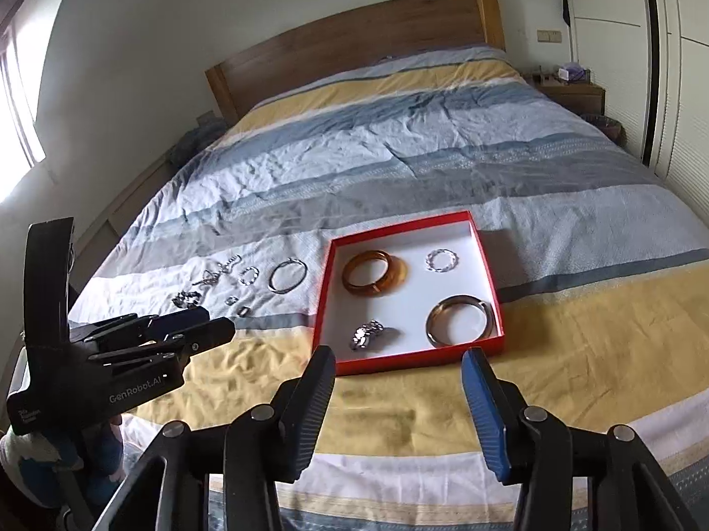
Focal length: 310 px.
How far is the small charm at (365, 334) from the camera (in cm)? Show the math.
Real size ≈ 4.5 cm
Opposite edges: (351, 348), (378, 322)
Size in pixels = √((378 − 351)² + (348 − 322)²) = 37 px
Distance from the camera = focal length × real size / size in pixels = 310 × 4.5 / 37 = 37.7 cm
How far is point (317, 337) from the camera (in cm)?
34.4
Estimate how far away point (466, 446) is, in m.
0.249
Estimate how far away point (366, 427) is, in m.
0.284
